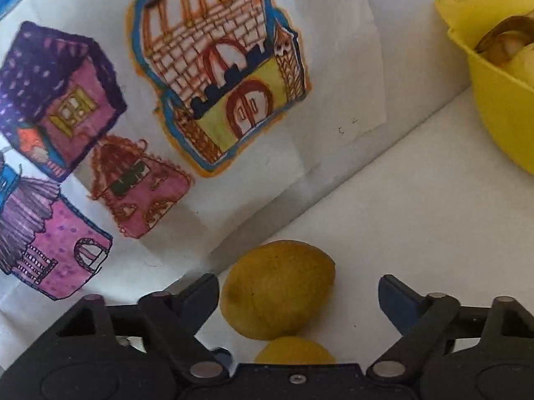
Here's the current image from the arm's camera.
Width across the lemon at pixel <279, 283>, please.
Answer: 6.1 cm
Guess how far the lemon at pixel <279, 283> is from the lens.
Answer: 14.9 cm
